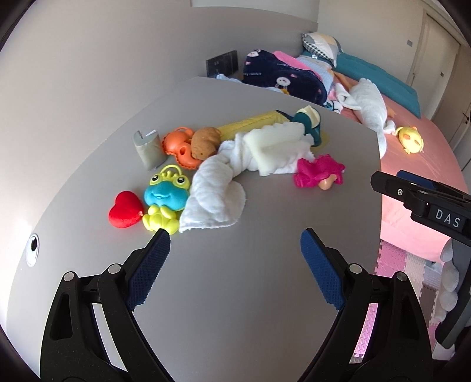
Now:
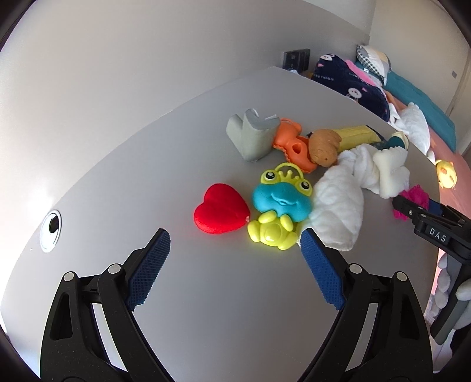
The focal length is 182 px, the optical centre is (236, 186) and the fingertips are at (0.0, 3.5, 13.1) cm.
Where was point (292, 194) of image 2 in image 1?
[167, 188]
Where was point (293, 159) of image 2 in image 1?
[180, 160]
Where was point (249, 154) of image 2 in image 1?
[146, 164]
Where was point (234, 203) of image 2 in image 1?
[131, 203]
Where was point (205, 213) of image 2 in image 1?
[115, 214]
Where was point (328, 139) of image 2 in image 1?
[203, 136]
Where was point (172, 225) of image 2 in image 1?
[98, 227]
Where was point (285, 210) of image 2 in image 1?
[162, 202]
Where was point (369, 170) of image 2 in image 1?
[248, 153]
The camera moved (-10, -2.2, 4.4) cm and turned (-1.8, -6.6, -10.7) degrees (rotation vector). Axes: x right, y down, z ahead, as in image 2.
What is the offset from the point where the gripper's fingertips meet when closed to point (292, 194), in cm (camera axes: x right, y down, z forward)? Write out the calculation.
In image 1: (167, 188)
Lens distortion: small
Corrected for the turn = (167, 188) rotated by (1.8, 6.6, 10.7) degrees = (191, 172)
Parallax in x = 191 - 292 = -101 px
Pixels from centre = 191 - 236 = -45 px
Depth = (focal length · move right - pixels from centre · move ahead) / parallax = (182 · (-10) - (-45) · 4.4) / (-101) = (-1820 - (-198)) / (-101) = -1622 / (-101) = 16.1 cm
Right of the camera ≈ 5.1 cm
Down from the camera ≈ 0.7 cm
Offset = (right, down, depth) - fingertips = (5.1, 0.7, 16.1) - (0.0, 3.5, 13.1) = (5.1, -2.8, 3.0) cm
Between the fingers? no
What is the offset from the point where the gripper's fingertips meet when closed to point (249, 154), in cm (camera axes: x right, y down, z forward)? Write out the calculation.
In image 1: (146, 164)
Lens distortion: too large to triangulate
Depth ≈ 19.0 cm
Right of the camera = (x - centre x) · depth / focal length = (249 - 236) · 19.0 / 182 = 1.4 cm
Down from the camera = (y - centre y) · depth / focal length = (154 - 186) · 19.0 / 182 = -3.3 cm
Offset = (right, down, depth) - fingertips = (1.4, -3.3, 19.0) - (0.0, 3.5, 13.1) = (1.4, -6.8, 5.9) cm
Between the fingers? no
